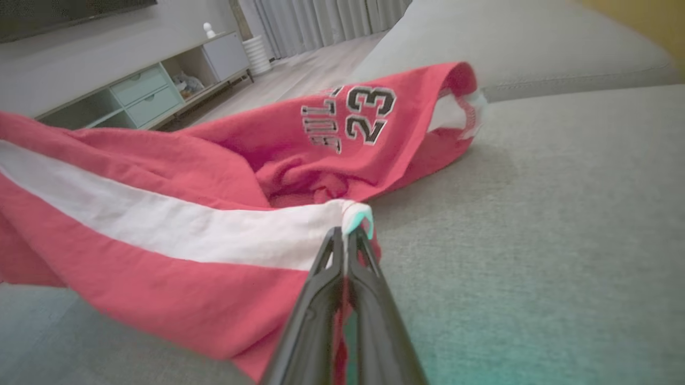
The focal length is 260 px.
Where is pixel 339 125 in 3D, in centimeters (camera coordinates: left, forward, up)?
(0.2, 17.7, 5.9)

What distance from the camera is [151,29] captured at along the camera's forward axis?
7.010 feet

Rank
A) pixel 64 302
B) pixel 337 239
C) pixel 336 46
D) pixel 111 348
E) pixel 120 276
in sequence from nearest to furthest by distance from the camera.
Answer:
pixel 337 239
pixel 120 276
pixel 111 348
pixel 64 302
pixel 336 46

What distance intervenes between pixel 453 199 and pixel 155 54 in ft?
9.686

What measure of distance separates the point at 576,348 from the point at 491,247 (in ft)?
0.167

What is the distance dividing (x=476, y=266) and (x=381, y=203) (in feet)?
0.231

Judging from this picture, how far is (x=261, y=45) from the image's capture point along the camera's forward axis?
2902mm

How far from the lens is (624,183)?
0.137 metres

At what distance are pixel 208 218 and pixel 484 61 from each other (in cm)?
47.4

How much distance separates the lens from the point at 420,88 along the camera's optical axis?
16.1cm

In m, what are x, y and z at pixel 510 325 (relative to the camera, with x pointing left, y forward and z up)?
(-0.066, 0.103, -0.044)

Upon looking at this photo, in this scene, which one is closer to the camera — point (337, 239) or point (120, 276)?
point (337, 239)

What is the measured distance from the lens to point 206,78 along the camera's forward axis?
2401 millimetres

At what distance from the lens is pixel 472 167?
0.180 m

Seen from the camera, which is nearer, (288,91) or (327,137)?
(327,137)

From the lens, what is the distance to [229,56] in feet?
8.133

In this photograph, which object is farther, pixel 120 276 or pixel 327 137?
pixel 327 137

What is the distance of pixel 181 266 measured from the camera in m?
0.129

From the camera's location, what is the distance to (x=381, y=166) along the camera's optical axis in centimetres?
16.5

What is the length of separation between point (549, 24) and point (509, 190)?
1.756ft

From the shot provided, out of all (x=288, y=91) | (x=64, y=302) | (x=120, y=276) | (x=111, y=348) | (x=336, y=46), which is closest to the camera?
(x=120, y=276)

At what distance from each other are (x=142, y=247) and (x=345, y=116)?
0.463 ft

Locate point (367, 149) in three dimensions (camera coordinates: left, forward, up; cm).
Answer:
(-1.6, 16.9, 4.2)
